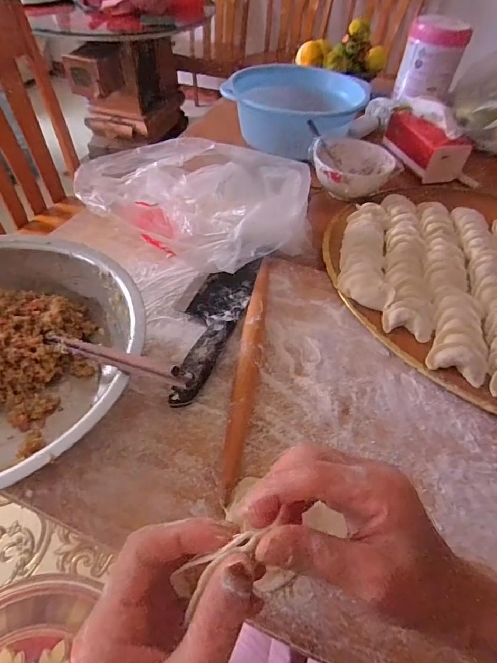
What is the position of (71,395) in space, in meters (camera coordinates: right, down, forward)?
(-0.174, 0.063, 0.387)

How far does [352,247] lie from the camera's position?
0.55 metres

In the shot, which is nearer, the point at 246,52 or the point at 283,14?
the point at 283,14

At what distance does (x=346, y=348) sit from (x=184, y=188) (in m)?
0.30

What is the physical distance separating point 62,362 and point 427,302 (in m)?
0.42

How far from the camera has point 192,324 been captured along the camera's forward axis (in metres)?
0.45

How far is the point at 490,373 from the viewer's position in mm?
421

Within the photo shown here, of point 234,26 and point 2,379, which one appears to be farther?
point 234,26

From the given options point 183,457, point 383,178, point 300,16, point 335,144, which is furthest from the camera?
point 300,16

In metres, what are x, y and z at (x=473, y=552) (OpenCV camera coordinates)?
(0.181, 0.178, 0.317)

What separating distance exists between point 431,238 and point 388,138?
33.8cm

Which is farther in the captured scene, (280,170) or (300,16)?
(300,16)

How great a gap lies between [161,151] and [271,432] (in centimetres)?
40.0

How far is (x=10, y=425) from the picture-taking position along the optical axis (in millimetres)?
363

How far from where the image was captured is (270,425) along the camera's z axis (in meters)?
0.38

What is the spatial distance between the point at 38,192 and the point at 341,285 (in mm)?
1022

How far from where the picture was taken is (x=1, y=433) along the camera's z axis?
357 millimetres

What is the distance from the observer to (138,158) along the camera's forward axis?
534 millimetres

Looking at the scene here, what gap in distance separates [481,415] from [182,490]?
0.30m

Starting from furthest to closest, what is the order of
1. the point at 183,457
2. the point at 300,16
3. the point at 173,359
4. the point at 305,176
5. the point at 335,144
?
the point at 300,16
the point at 335,144
the point at 305,176
the point at 173,359
the point at 183,457

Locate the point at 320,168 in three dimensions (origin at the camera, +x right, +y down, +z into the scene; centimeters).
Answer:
(12.1, -27.4, 66.1)

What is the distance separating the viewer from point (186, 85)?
7.880 feet

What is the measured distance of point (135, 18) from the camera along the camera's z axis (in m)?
1.53
